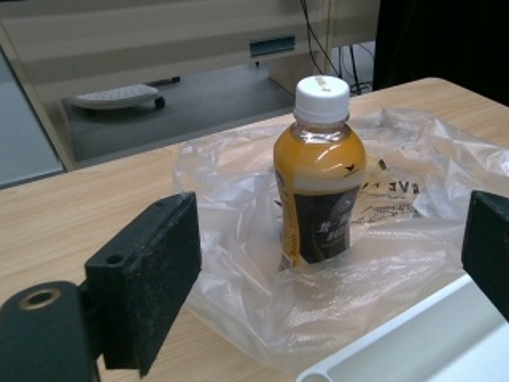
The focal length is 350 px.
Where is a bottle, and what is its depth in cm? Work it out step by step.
Position in the image: (320, 169)
Edges: (276, 173), (365, 167)
Apparent size = √((365 - 276)² + (173 - 167)²) = 89 px
Actual size ≈ 5.4 cm
Distance from the camera = focal length · actual size / apparent size = 350 · 5.4 / 89 = 21.2 cm
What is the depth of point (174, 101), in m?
1.89
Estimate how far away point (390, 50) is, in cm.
144.2
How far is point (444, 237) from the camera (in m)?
0.19
